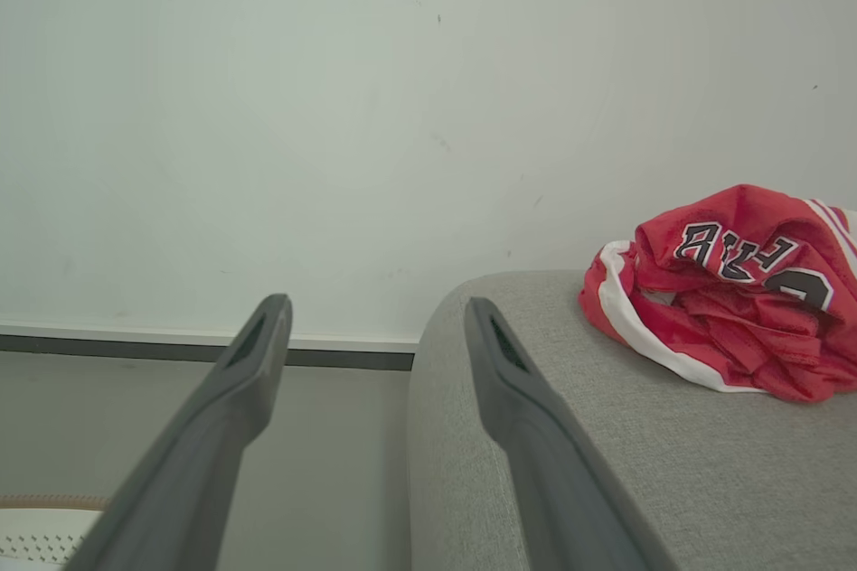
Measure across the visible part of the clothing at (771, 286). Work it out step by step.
True span: about 13.6 cm
Opposite edges: (747, 390), (792, 197)
Apparent span = sqrt((792 - 747)^2 + (390 - 197)^2) = 198 px
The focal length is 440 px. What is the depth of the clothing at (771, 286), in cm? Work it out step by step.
Distance from the camera = focal length * true span / apparent span = 440 * 13.6 / 198 = 30.2 cm
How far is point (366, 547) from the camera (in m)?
0.561
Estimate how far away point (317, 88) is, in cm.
62.9
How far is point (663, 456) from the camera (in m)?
0.256
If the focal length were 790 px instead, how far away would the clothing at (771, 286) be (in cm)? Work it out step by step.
Distance from the camera = focal length * true span / apparent span = 790 * 13.6 / 198 = 54.3 cm
